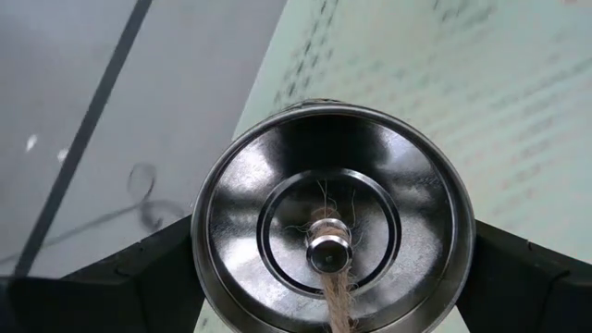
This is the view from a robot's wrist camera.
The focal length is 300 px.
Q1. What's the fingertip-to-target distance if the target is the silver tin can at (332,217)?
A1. 2.4 centimetres

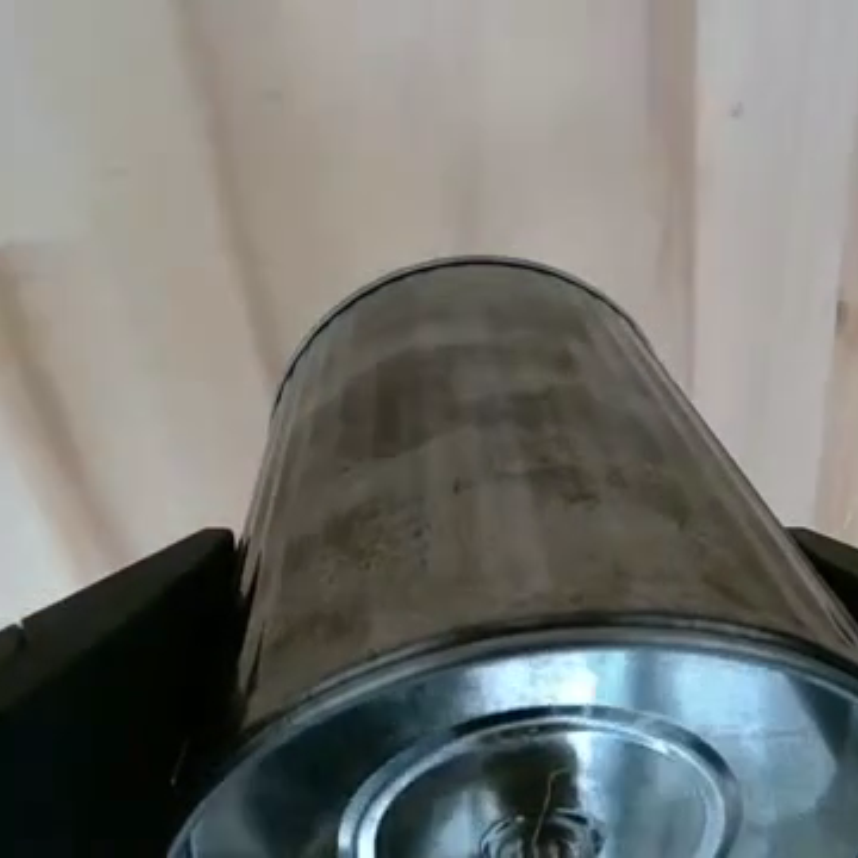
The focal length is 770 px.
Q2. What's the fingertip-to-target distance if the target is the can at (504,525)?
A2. 4.0 centimetres

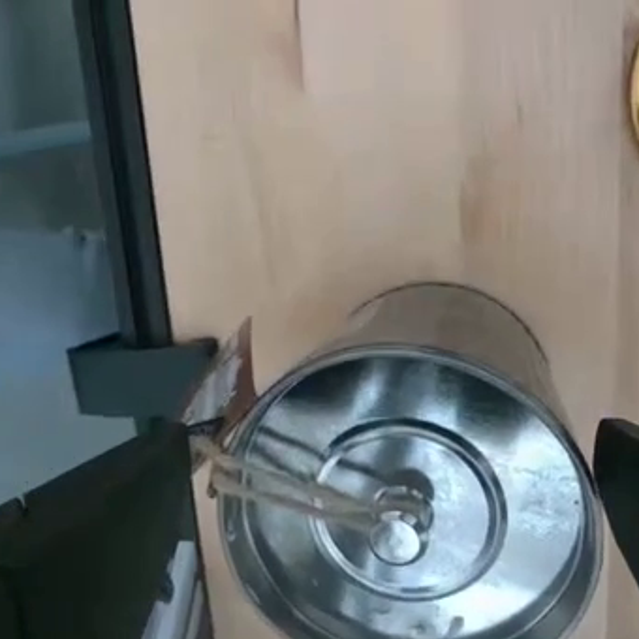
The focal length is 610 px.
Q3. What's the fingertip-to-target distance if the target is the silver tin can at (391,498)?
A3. 1.1 centimetres

